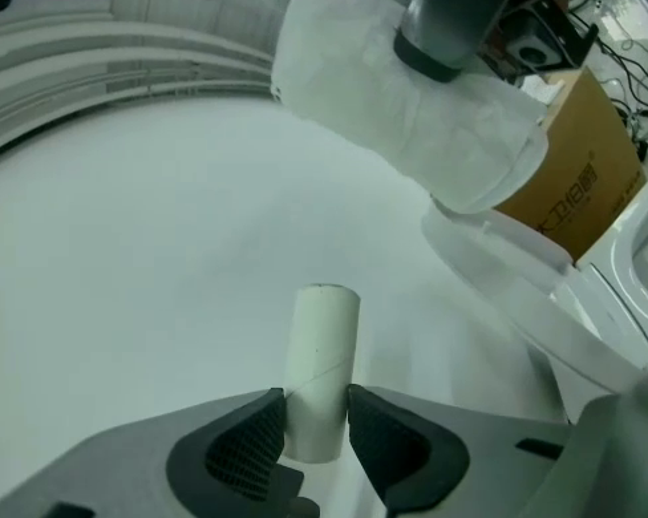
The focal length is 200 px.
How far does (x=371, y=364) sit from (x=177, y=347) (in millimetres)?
250

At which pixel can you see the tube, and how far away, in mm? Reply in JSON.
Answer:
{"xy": [320, 345], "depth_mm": 100}

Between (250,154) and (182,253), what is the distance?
0.501 meters

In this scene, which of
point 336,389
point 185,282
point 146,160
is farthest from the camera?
point 146,160

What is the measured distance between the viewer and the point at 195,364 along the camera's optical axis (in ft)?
0.569

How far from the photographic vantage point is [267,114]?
121.9 centimetres

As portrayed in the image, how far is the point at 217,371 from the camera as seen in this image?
17.9cm

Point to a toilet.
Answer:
[622, 295]

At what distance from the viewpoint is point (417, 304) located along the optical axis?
0.375 meters

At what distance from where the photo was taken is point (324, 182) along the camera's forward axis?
2.110 ft

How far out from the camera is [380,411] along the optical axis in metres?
0.066

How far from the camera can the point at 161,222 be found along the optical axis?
0.965ft

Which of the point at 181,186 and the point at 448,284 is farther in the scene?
the point at 448,284

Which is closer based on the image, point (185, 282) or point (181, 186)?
point (185, 282)

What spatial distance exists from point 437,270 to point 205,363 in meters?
0.545

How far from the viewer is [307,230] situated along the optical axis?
16.63 inches

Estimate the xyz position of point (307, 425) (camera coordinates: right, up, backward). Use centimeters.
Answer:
(-0.7, -8.7, -8.4)

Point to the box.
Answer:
[575, 187]

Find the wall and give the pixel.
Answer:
(77,280)

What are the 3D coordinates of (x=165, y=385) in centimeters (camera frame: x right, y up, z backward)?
(-16.3, -12.6, -14.4)

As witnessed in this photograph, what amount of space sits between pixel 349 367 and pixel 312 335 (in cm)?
2.8
